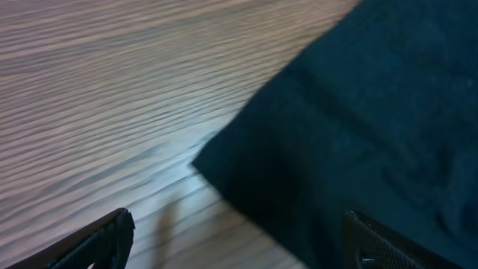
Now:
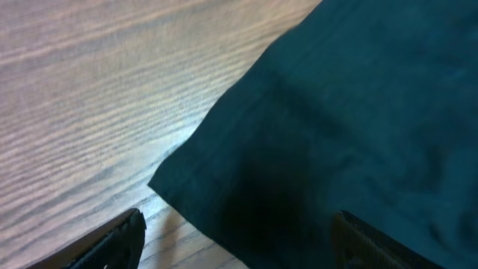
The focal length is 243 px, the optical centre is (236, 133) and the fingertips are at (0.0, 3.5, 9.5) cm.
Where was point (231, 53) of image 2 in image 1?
[266, 51]
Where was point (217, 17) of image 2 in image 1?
[254, 17]
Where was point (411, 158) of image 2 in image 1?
[423, 155]
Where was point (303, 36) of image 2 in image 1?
[331, 42]
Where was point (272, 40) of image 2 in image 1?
[303, 43]
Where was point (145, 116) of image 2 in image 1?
[186, 103]
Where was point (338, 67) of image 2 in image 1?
[362, 71]
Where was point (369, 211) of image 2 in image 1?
[383, 199]
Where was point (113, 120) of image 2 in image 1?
[154, 105]
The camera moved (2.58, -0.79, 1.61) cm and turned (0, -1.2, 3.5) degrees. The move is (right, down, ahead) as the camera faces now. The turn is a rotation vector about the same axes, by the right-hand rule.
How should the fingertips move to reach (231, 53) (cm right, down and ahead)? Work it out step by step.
Same point in image 1: (266, 51)
Lens distortion: small
Without the rotation = (266, 51) rotated by (0, 1.2, -3.5) degrees = (266, 49)
Parallax in x = 266 − 231 = 35 px
Pixels from centre = 266 − 236 = 30 px
Depth = (focal length × move right − pixels from centre × move ahead) ÷ parallax = (243 × 2.58 − 30 × 1.61) ÷ 35 = (626.94 − 48.3) ÷ 35 = 578.64 ÷ 35 = 16.5 cm
Right of the camera = (x − centre x) × depth ÷ focal length = (231 − 236) × 16.5 ÷ 243 = -0.3 cm
Down from the camera = (y − centre y) × depth ÷ focal length = (53 − 133) × 16.5 ÷ 243 = -5.4 cm
From the fingertips = (right, down, depth) − fingertips = (-0.3, -5.4, 16.5) − (0.0, 3.5, 9.5) = (-0.3, -8.9, 7.0) cm
If I closed now, would that point be between the fingertips? no
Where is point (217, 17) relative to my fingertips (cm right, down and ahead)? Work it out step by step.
Same point in image 1: (254, 17)
Lens distortion: small
Without the rotation = (254, 17) rotated by (0, 1.2, -3.5) degrees = (252, 16)
Parallax in x = 252 − 217 = 35 px
Pixels from centre = 252 − 236 = 16 px
Depth = (focal length × move right − pixels from centre × move ahead) ÷ parallax = (243 × 2.58 − 16 × 1.61) ÷ 35 = (626.94 − 25.76) ÷ 35 = 601.18 ÷ 35 = 17.2 cm
Right of the camera = (x − centre x) × depth ÷ focal length = (217 − 236) × 17.2 ÷ 243 = -1.3 cm
Down from the camera = (y − centre y) × depth ÷ focal length = (17 − 133) × 17.2 ÷ 243 = -8.2 cm
From the fingertips = (right, down, depth) − fingertips = (-1.3, -8.2, 17.2) − (0.0, 3.5, 9.5) = (-1.3, -11.7, 7.7) cm
If I closed now, would that point be between the fingertips? no
